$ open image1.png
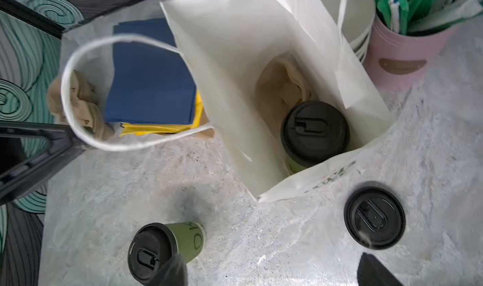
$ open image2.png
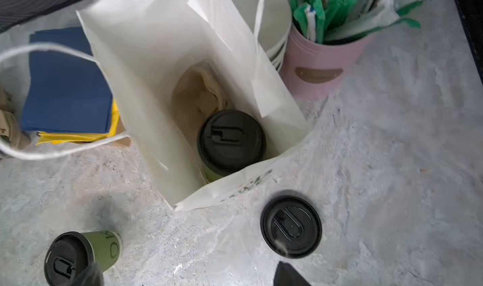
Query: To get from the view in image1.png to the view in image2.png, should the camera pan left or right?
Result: right
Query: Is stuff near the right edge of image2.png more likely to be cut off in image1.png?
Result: yes
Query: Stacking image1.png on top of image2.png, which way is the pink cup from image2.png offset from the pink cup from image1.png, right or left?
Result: left
